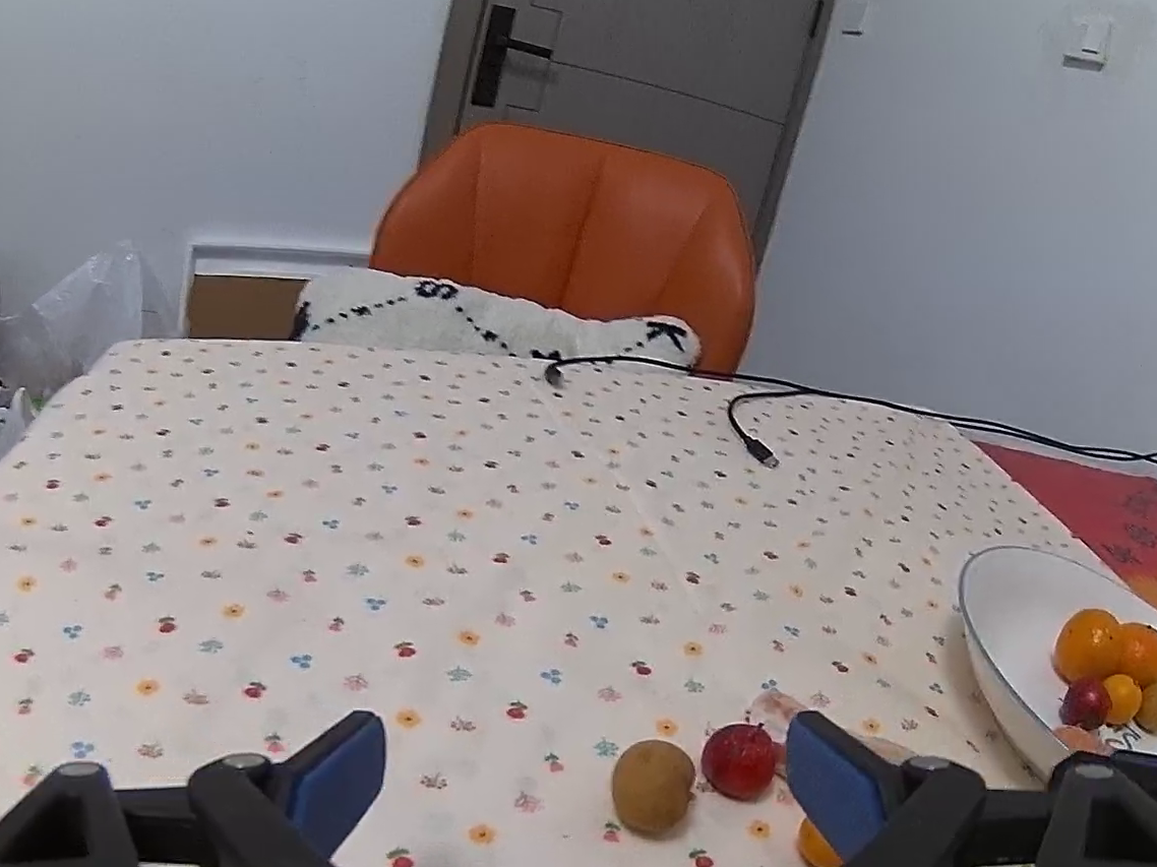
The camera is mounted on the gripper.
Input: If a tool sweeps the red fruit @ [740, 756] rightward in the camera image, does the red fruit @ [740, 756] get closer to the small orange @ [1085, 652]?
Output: Yes
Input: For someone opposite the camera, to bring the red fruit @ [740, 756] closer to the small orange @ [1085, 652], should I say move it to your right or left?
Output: Left
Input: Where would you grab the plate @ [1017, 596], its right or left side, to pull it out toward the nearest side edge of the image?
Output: Right
